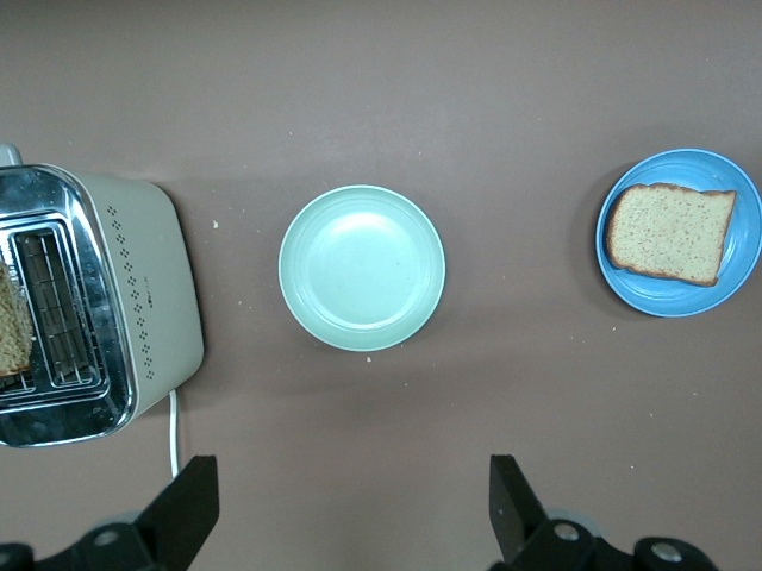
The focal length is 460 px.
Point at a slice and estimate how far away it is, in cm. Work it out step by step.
Position in the image: (668, 228)
Edge pixels: (608, 218), (724, 239)
Apparent span = √((724 - 608)² + (239 - 218)²) = 118 px
Real span ≈ 13.9 cm
Depth = focal length × real span / apparent span = 460 × 13.9 / 118 = 54.2 cm
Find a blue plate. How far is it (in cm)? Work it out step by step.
Position in the image: (697, 169)
Edge pixels: (678, 149), (678, 315)
Apparent span = 315 - 149 = 166 px
Real span ≈ 19.8 cm
Depth = focal length × real span / apparent span = 460 × 19.8 / 166 = 54.9 cm
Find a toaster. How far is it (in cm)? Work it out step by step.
Position in the image: (93, 255)
Edge pixels: (101, 175), (101, 435)
Apparent span = 435 - 175 = 260 px
Real span ≈ 24.1 cm
Depth = focal length × real span / apparent span = 460 × 24.1 / 260 = 42.6 cm
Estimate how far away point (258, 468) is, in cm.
61.0
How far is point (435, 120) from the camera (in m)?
0.544
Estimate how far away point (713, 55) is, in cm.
53.1
